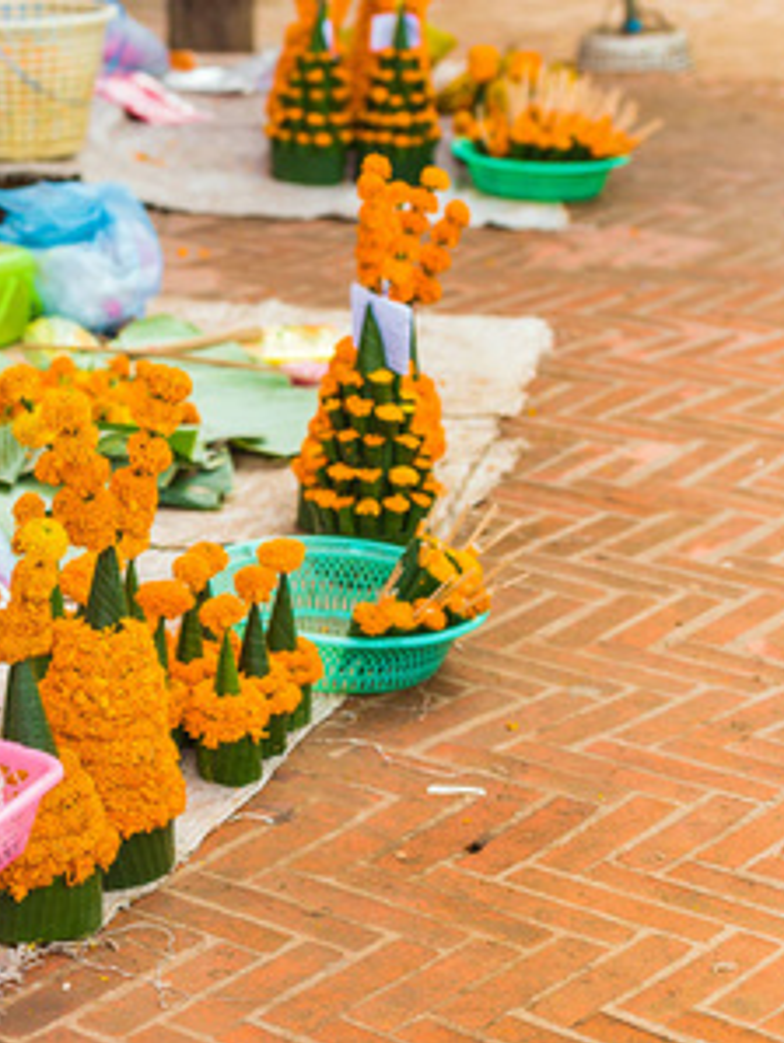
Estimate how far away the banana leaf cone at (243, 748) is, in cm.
395.7
